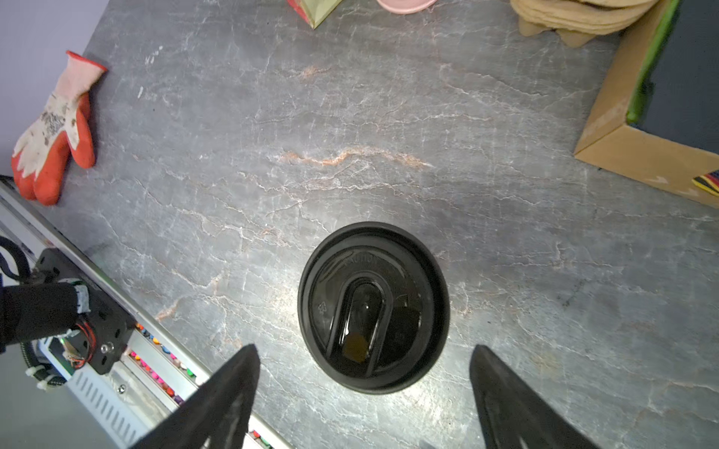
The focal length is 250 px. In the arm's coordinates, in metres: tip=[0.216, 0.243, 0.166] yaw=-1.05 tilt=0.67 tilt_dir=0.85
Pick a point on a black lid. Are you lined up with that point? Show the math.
Black lid: pixel (373, 298)
Going straight down, the gripper lands at: (377, 333)
Error right in the image ≈ -0.004 m
Error up in the image ≈ 0.016 m
Image right, in the arm's axes = (cos(yaw), sin(yaw)) = (cos(-1.05), sin(-1.05)) = (0.498, -0.867)
Image up, in the arm's axes = (-sin(yaw), cos(yaw)) = (0.867, 0.498)
Move = error right * image right + error up * image up = -0.004 * (0.498, -0.867) + 0.016 * (0.867, 0.498) = (0.012, 0.011) m
Goal = tip + move = (0.216, 0.243) + (0.012, 0.011) = (0.228, 0.254) m
Length of the move = sqrt(0.012^2 + 0.011^2) = 0.016 m
Lined up (within 0.02 m)? 0.016 < 0.02, so yes
